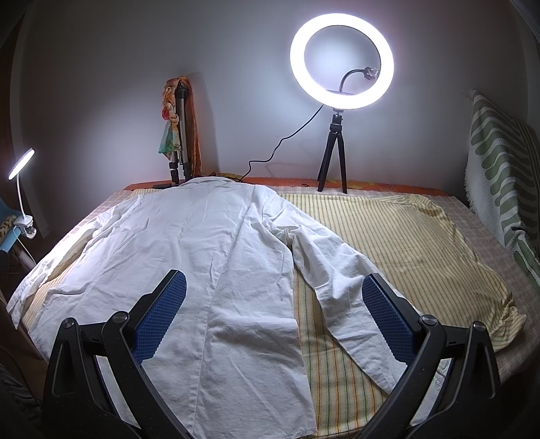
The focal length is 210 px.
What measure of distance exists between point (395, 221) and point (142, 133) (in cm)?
79.0

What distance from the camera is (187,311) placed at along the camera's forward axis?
9.51 inches

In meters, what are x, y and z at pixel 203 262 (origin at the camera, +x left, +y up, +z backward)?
(0.105, -0.068, -0.323)

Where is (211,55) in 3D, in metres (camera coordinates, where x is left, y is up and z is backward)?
(0.167, 0.462, -0.454)

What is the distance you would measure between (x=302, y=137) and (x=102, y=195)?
88.1 cm

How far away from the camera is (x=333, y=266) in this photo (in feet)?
0.983

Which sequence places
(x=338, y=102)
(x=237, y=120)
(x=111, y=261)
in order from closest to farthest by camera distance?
(x=111, y=261), (x=338, y=102), (x=237, y=120)

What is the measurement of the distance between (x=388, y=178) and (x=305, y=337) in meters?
0.581

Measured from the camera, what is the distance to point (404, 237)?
360 millimetres

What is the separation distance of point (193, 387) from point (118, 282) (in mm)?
207

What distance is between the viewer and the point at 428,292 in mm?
240

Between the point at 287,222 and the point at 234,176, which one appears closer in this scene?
the point at 287,222

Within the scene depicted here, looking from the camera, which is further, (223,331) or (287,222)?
(287,222)

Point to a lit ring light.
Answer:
(342,61)

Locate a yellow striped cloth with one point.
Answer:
(392, 243)

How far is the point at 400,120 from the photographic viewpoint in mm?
502

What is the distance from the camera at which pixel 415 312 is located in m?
0.065

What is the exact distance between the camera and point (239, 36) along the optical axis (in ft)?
1.374

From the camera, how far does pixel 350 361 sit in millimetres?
182
